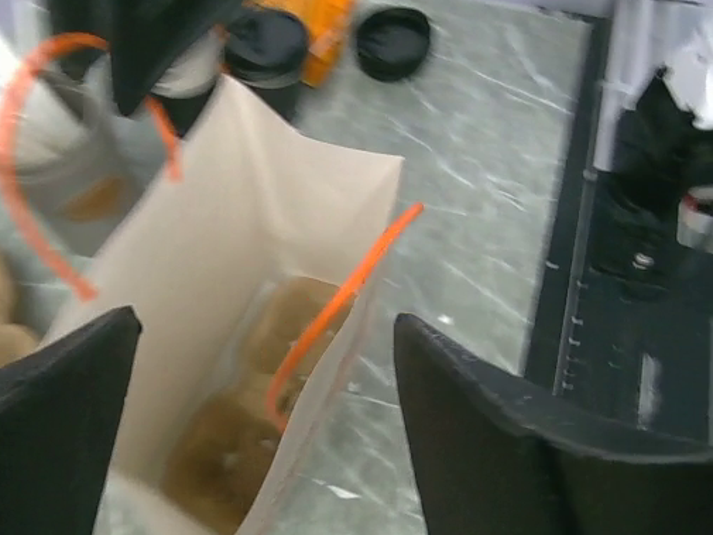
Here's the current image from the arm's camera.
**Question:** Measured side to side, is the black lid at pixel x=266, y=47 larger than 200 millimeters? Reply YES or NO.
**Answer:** NO

